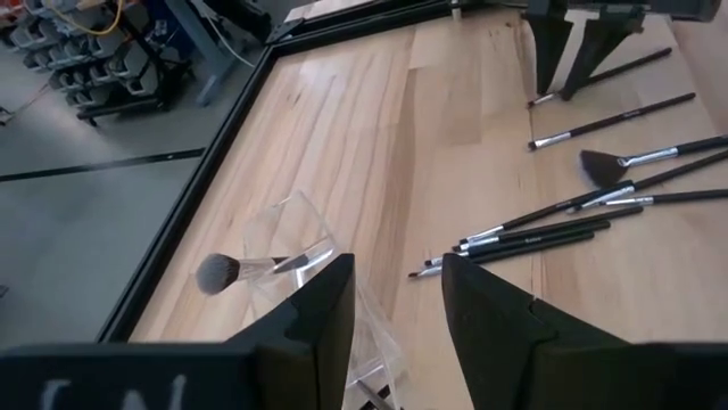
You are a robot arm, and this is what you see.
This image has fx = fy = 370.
<question>Determine the vertical component, in the gripper camera image, of the long dark handle at (678, 100)'s offset from the gripper's pointing line. I need it in meters.</question>
<answer>Nudge it 0.035m up.</answer>
<question>With 0.4m more along my pointing direction, would I still be short of the brush handle at (706, 144)?</question>
<answer>No</answer>
<question>Report the horizontal and vertical correction that brings the gripper in line with the brush handle at (706, 144). I need it in meters.</question>
<answer>The offset is 0.253m to the right and 0.006m up.</answer>
